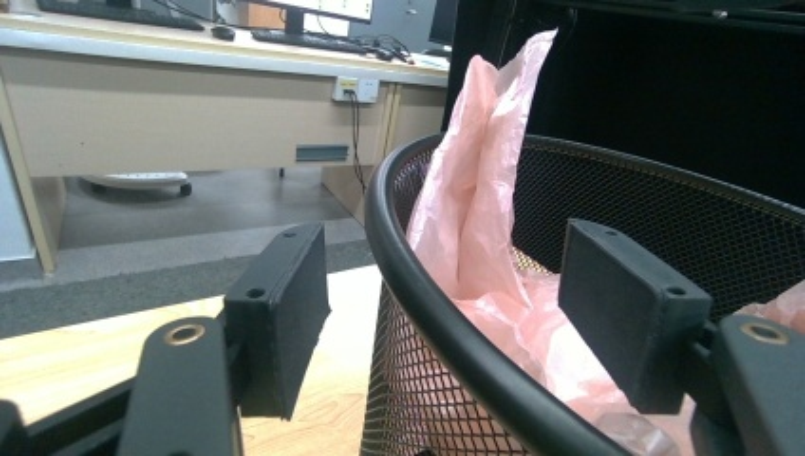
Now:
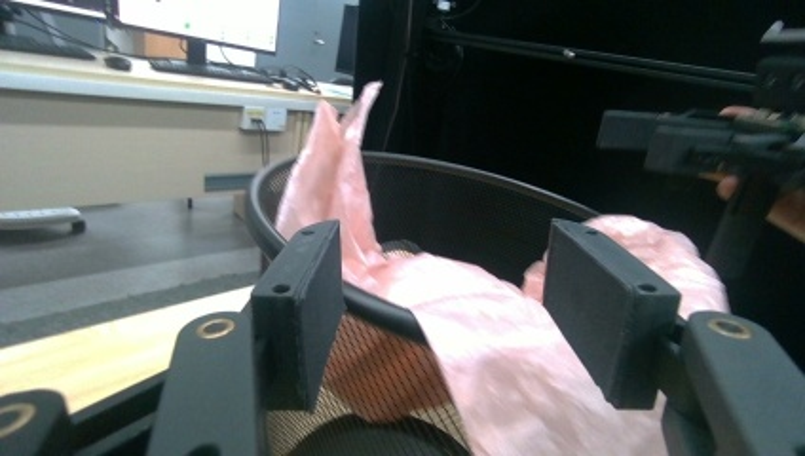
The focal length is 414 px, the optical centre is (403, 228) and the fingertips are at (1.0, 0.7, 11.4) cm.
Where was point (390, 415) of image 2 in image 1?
out of view
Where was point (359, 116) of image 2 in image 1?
[524, 80]
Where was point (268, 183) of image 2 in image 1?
[394, 174]
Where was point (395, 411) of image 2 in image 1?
out of view
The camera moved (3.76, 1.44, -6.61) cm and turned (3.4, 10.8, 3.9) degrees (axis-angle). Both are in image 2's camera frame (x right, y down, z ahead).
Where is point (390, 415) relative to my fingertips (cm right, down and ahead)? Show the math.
Same point in image 1: out of view, so can't triangulate
Depth: about 16.0 cm
Right of the camera = (x - centre x) * depth / focal length = (390 - 403) * 16.0 / 414 = -0.5 cm
Down from the camera = (y - centre y) * depth / focal length = (415 - 228) * 16.0 / 414 = 7.2 cm
Offset = (right, down, depth) - fingertips = (-0.5, 7.2, 16.0) - (1.0, 0.7, 11.4) = (-1.5, 6.5, 4.6) cm
Between the fingers? no
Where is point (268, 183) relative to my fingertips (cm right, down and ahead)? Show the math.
Same point in image 1: (394, 174)
Lens distortion: small
Corrected for the turn = (394, 174) rotated by (-3.4, -10.8, -3.9) degrees = (312, 201)
Disparity in x = 312 - 268 = 44 px
Pixels from centre = 312 - 403 = -91 px
Depth = (focal length * move right - pixels from centre * move ahead) / disparity = (414 * 3.76 - (-91) * (-6.61)) / 44 = (1556.64 - 601.51) / 44 = 955.13 / 44 = 21.7 cm
Right of the camera = (x - centre x) * depth / focal length = (268 - 403) * 21.7 / 414 = -7.1 cm
Down from the camera = (y - centre y) * depth / focal length = (183 - 228) * 21.7 / 414 = -2.4 cm
Offset = (right, down, depth) - fingertips = (-7.1, -2.4, 21.7) - (1.0, 0.7, 11.4) = (-8.1, -3.1, 10.3) cm
Between the fingers? no
